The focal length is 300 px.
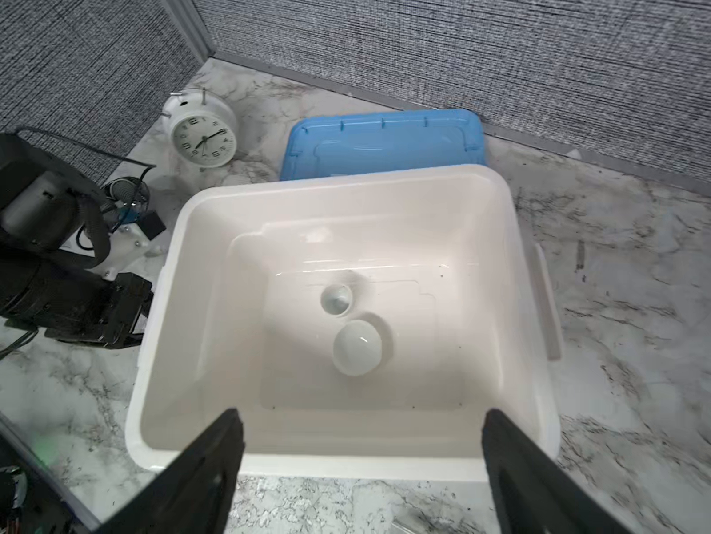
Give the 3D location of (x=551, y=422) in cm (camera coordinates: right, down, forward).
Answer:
(13.2, 9.7, 20.1)

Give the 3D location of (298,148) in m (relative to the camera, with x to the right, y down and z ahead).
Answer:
(-0.102, -0.200, 0.535)

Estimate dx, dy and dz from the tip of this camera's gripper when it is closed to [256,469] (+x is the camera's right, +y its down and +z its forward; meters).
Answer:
(-0.074, 0.091, 0.129)

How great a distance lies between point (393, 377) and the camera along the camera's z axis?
389mm

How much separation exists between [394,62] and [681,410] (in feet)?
1.987

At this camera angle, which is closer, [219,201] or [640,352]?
[219,201]

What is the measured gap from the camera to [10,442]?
1.430 feet

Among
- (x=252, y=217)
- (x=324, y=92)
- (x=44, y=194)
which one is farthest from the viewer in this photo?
(x=324, y=92)

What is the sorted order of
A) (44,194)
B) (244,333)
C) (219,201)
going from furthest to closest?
(244,333)
(219,201)
(44,194)

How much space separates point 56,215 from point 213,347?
170 mm

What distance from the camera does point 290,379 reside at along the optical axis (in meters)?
0.409

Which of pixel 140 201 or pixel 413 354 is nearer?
pixel 413 354

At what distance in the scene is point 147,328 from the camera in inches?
10.85

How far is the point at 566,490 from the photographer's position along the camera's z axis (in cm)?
6.2

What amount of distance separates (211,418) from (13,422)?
378 millimetres

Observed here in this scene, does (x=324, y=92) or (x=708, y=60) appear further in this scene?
(x=324, y=92)

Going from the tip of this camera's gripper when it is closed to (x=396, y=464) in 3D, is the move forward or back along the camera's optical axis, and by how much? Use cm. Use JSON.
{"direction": "forward", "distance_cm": 11.4}

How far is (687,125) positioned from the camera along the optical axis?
383 mm

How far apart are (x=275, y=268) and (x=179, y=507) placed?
0.397m

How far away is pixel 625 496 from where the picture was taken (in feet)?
1.024

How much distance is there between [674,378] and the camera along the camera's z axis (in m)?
0.337

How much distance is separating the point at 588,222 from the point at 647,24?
0.722 feet

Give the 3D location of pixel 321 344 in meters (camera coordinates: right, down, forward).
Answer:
(-0.047, 0.099, 0.418)

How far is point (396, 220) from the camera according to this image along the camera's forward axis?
0.342m

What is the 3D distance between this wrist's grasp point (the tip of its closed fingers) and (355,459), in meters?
0.143

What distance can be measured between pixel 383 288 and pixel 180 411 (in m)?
0.267

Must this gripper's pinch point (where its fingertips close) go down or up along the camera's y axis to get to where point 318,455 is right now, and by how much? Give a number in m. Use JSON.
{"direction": "down", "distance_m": 0.081}
